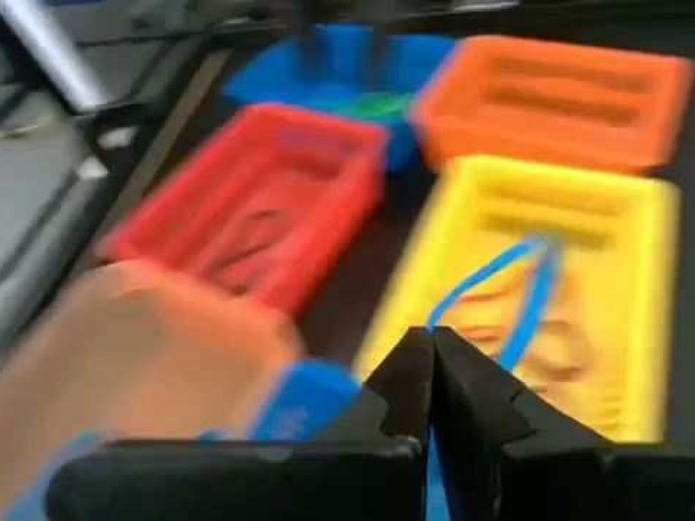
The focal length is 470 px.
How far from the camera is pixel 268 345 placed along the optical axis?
0.241m

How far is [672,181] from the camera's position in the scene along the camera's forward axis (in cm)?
30.2

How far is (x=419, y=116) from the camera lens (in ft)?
1.013

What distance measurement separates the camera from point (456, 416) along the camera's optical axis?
0.247ft

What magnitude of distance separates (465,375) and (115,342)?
10.05 inches

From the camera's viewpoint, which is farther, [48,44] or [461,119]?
[48,44]

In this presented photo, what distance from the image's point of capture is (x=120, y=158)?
0.425 meters

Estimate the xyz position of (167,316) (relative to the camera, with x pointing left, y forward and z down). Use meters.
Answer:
(0.106, 0.288, 0.033)

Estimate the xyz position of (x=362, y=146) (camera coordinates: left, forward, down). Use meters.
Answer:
(-0.011, 0.322, -0.078)

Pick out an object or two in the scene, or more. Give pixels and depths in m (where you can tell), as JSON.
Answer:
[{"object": "thin blue band", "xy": [503, 290]}, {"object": "yellow basket", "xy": [562, 293], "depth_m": 0.264}]

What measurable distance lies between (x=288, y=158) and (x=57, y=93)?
1.660 meters

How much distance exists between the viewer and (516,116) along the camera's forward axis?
14.63 inches

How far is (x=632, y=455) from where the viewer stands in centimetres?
3.2

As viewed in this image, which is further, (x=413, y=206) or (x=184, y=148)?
(x=184, y=148)

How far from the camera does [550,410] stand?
6.4 centimetres

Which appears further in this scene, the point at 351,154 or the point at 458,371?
the point at 351,154

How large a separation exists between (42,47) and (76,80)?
0.125 m

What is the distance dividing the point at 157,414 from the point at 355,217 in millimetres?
170
